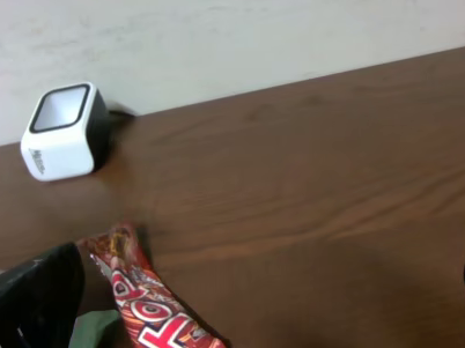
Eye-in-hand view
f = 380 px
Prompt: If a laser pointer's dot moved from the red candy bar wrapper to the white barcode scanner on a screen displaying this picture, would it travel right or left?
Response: left

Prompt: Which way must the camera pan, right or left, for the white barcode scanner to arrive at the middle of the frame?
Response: left

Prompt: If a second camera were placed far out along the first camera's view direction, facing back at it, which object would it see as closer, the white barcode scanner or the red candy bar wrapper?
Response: the white barcode scanner

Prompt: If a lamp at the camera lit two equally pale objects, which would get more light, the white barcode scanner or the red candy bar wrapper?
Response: the red candy bar wrapper

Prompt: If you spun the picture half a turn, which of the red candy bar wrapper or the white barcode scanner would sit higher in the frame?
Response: the red candy bar wrapper

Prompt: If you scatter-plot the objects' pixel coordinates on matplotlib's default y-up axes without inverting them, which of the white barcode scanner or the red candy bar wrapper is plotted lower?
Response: the white barcode scanner

